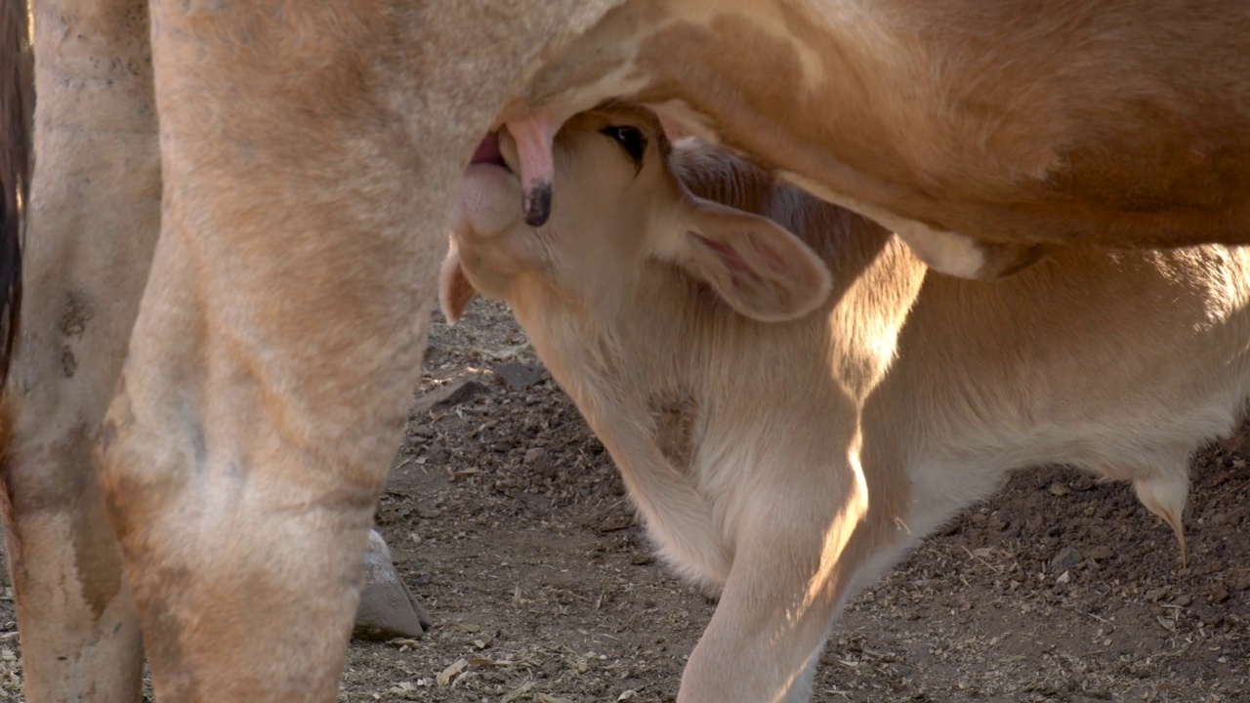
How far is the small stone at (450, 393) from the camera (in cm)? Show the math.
Opposite edges: (412, 411), (483, 383)
Real span: about 29.0 cm
Span in the image = sqrt((483 - 412)^2 + (411 - 383)^2) = 76 px
Focal length: about 1590 px
Depth = focal length * real span / span in the image = 1590 * 29.0 / 76 = 606.7 cm
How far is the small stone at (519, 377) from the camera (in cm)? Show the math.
Opposite edges: (493, 371), (544, 371)
Real span: about 19.7 cm
Span in the image = 544 - 493 = 51 px
Depth = focal length * real span / span in the image = 1590 * 19.7 / 51 = 614.2 cm
